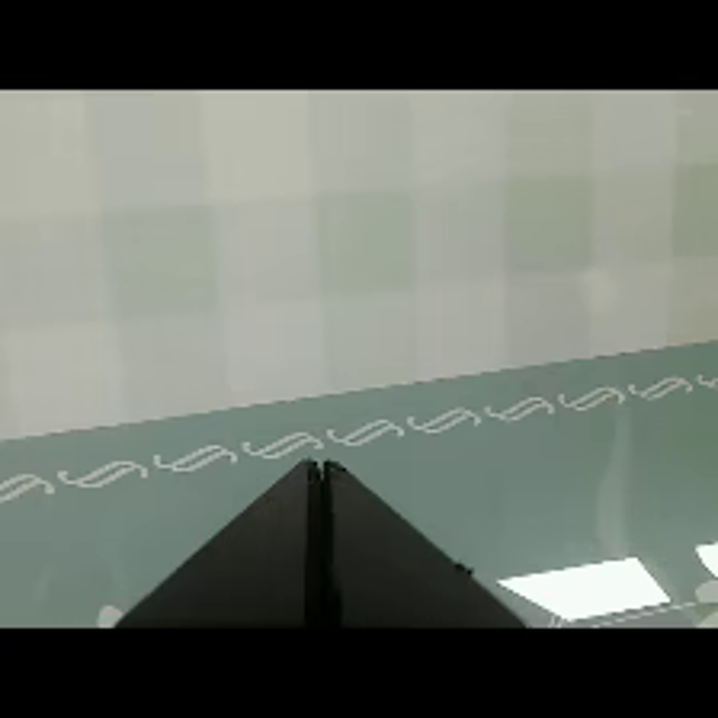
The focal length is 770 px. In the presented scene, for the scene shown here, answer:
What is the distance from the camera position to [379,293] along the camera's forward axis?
30.7 centimetres

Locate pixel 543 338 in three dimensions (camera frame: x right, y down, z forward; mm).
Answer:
(89, -14, 331)

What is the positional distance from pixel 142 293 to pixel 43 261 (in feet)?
0.12

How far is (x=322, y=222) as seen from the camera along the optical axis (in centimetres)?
29.5

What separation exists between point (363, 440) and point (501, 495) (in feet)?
0.23

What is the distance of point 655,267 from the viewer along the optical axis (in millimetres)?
337

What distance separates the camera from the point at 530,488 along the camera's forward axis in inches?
13.62

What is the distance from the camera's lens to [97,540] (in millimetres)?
301

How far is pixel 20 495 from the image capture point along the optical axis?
0.949 feet

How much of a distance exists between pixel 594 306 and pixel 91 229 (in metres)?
0.21

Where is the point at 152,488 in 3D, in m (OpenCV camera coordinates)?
(-0.071, 0.046, 0.302)

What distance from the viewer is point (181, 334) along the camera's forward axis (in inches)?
11.46

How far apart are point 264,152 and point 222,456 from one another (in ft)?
0.39

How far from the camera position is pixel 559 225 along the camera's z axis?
320 mm

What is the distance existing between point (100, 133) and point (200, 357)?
88mm

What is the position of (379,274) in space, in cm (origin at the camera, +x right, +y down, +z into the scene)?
(1.8, -3.9, 30.5)

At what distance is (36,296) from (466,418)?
0.584 feet

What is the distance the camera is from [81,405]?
0.29 meters
